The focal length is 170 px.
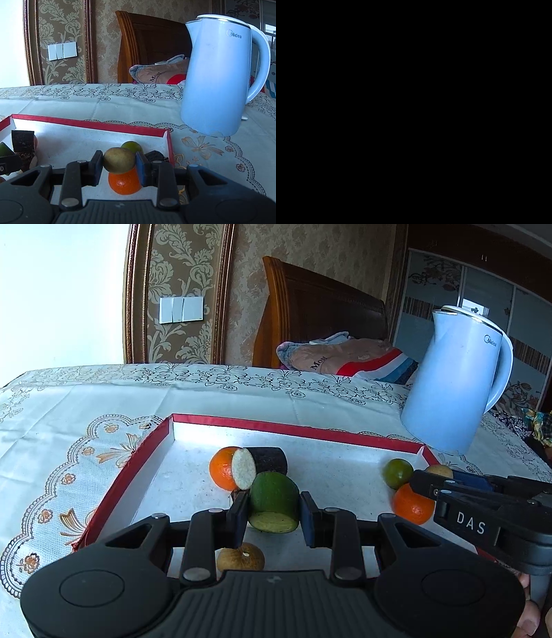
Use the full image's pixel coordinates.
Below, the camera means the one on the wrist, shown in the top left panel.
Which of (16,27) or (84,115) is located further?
(16,27)

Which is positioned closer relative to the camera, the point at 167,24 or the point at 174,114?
the point at 174,114

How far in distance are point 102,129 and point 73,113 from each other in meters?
0.134

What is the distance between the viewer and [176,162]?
24.5 centimetres

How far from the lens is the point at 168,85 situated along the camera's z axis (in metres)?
0.579

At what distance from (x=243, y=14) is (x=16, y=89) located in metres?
3.752

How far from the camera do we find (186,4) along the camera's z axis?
162.7cm

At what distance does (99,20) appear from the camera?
3.249 ft

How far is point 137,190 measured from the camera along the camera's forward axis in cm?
18.1

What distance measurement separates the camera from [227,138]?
30.7cm

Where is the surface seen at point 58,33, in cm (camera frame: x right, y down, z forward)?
(-42.9, -44.2, 78.1)

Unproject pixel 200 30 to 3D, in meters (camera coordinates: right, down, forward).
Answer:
(0.121, -0.152, 0.277)

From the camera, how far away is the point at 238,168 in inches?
8.84

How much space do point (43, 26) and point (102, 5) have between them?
45.2 centimetres

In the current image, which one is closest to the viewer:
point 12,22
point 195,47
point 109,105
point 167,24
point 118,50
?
point 195,47

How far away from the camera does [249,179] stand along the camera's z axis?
0.666 feet

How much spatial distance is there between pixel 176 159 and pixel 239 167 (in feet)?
0.362
